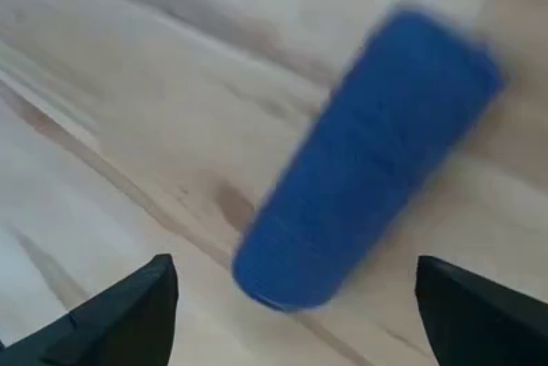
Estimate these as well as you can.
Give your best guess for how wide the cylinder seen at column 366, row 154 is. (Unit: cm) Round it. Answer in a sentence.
A gripper closing on the cylinder seen at column 366, row 154 needs an opening of about 4 cm.

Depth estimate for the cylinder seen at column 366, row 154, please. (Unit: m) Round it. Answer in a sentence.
The cylinder seen at column 366, row 154 lies at roughly 0.13 m from the camera.

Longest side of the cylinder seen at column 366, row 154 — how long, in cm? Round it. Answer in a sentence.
Physically, the cylinder seen at column 366, row 154 is about 10 cm in length.

